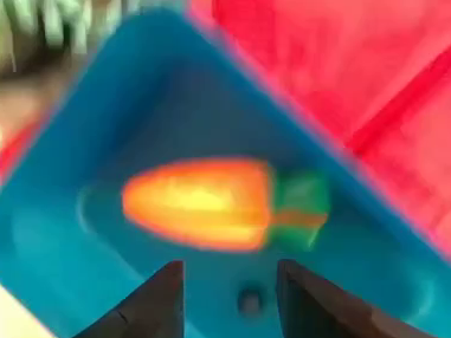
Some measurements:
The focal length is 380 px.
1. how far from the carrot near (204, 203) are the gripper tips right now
Something like 0.057 m.
